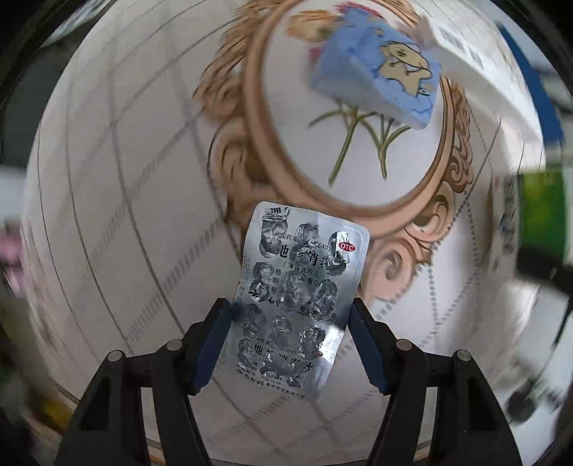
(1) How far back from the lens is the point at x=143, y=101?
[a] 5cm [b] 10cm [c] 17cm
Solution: [b] 10cm
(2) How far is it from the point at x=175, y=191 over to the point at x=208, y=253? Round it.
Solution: 4cm
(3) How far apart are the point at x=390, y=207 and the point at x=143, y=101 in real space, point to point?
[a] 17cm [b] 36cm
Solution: [a] 17cm
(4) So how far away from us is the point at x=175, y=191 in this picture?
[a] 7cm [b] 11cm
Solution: [b] 11cm
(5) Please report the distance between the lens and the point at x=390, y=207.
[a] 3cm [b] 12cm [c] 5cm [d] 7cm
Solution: [b] 12cm
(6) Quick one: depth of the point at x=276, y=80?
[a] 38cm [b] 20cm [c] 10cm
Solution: [c] 10cm
